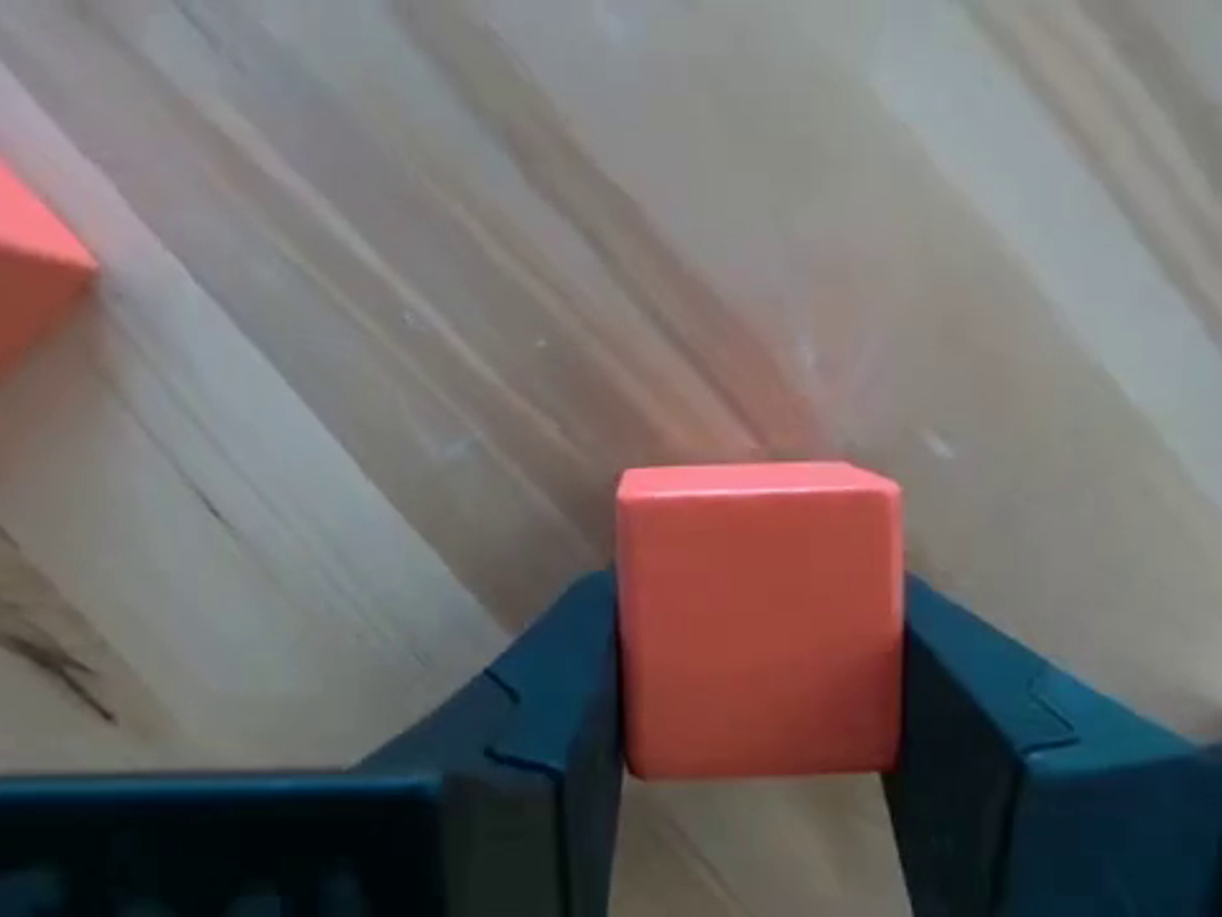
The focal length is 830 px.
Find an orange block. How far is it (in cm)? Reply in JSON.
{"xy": [757, 543], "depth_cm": 8.4}
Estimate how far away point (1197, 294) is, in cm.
11.8
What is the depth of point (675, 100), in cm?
11.7
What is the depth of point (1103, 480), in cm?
11.9
